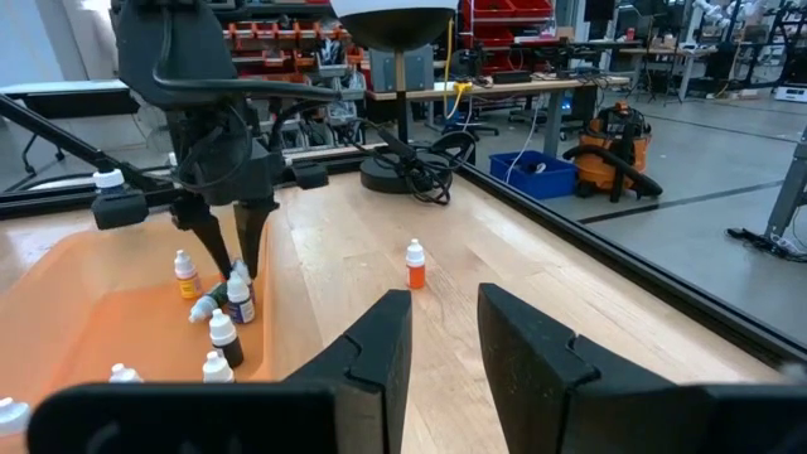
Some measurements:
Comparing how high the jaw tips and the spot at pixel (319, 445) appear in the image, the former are higher.
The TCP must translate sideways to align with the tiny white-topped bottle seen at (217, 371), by 12.7 cm to the left.
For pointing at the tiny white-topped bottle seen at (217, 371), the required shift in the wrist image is down.
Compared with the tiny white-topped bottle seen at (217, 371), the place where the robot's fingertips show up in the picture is higher.
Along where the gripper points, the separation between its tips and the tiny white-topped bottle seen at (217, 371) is 10.7 cm.
